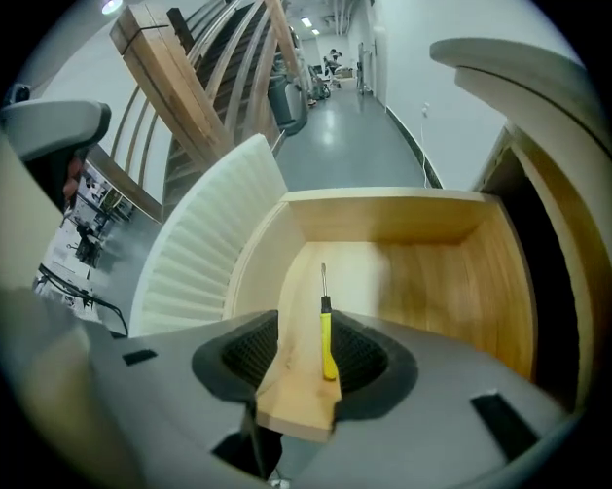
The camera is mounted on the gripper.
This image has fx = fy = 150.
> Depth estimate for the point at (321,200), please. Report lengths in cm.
15.4 centimeters
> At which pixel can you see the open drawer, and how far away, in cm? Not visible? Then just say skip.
(402,223), 16.4 centimeters
